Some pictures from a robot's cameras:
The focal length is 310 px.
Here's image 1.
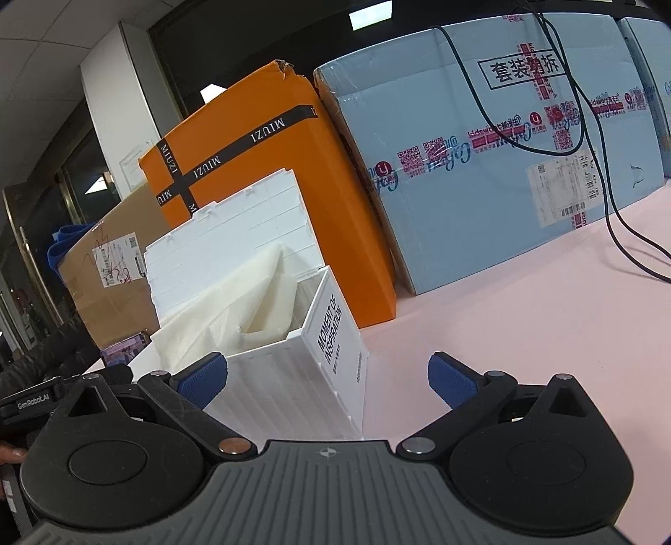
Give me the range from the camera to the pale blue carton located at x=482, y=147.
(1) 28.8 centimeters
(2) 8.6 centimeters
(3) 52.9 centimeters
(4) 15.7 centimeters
1
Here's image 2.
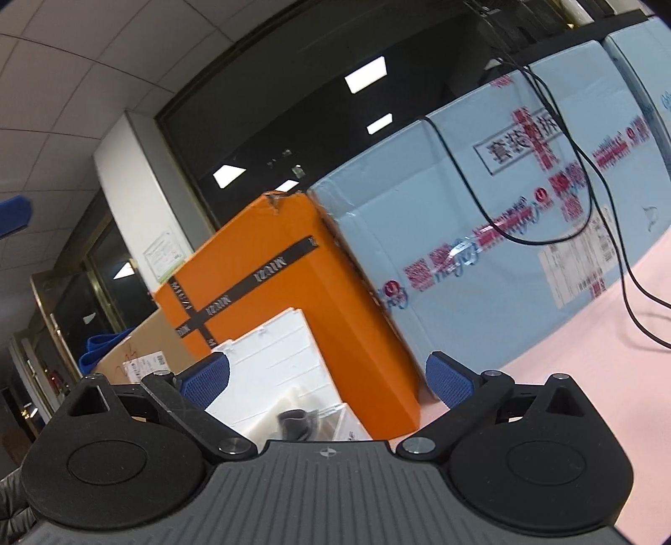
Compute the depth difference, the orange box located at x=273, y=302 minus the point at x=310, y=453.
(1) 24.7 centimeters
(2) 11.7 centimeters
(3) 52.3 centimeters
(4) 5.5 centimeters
1
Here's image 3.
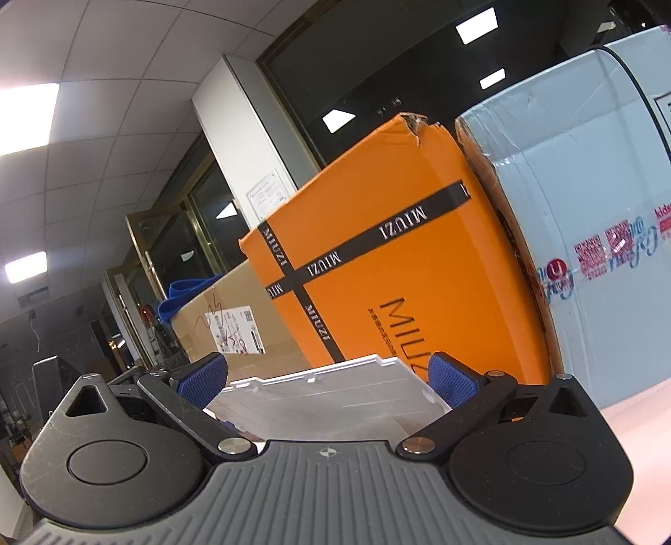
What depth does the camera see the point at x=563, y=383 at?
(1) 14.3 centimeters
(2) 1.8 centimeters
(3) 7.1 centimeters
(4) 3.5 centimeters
3
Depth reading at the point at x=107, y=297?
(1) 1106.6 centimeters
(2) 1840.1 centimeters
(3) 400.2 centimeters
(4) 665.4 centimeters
3
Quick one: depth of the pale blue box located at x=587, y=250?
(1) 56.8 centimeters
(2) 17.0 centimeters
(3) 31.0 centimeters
2
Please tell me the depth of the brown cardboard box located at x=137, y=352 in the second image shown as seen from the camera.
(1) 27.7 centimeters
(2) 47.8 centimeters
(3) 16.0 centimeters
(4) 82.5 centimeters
2
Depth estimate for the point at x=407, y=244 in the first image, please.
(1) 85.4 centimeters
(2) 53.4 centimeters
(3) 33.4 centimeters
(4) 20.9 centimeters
3
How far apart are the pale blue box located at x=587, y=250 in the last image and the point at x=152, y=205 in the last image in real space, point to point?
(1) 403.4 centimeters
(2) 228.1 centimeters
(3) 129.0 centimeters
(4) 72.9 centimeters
1
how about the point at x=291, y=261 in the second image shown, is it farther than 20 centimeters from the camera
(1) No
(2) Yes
2
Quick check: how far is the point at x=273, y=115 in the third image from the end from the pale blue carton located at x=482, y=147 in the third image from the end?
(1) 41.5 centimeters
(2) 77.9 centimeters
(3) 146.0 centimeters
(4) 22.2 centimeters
4
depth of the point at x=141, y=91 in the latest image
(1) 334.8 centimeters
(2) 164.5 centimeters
2
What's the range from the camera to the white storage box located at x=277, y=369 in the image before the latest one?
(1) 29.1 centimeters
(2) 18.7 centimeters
1
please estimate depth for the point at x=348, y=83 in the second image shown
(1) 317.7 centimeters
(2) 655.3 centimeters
1
